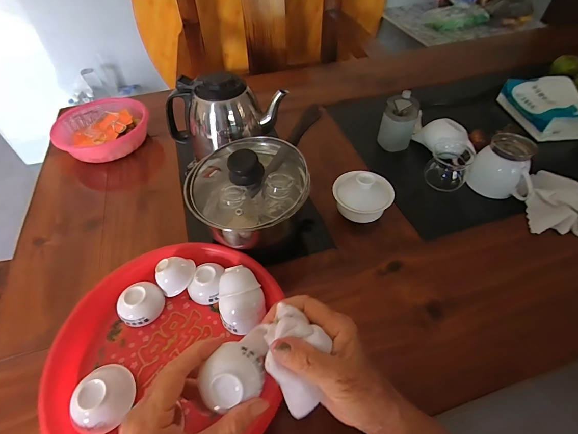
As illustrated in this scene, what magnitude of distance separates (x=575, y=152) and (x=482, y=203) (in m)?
0.286

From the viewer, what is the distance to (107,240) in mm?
461

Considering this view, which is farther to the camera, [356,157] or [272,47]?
[272,47]

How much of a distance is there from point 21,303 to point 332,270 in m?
0.405

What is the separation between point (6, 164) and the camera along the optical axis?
1.682 meters

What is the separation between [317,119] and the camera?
0.452m

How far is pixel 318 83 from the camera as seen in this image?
1244 mm

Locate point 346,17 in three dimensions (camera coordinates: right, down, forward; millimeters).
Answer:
(235, -820, 1302)

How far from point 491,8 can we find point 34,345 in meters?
1.816

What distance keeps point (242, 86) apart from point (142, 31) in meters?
1.225

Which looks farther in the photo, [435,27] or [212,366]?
[435,27]

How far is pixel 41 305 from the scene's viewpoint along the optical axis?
396mm

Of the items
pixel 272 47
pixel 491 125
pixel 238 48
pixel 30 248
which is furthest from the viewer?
pixel 238 48

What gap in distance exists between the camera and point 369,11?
1518mm

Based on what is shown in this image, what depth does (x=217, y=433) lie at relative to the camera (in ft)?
0.727

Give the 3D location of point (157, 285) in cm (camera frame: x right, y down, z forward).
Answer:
(-16.4, 8.6, 38.8)

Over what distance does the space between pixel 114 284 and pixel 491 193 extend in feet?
1.871

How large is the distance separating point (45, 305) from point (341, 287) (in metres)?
0.381

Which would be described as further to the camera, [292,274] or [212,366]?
[292,274]

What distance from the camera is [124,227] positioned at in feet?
1.563

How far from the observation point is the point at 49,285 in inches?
16.24

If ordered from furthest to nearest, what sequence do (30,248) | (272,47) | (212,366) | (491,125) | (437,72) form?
1. (272,47)
2. (437,72)
3. (491,125)
4. (30,248)
5. (212,366)

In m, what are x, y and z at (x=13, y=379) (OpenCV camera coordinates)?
(-0.301, 0.177, 0.335)
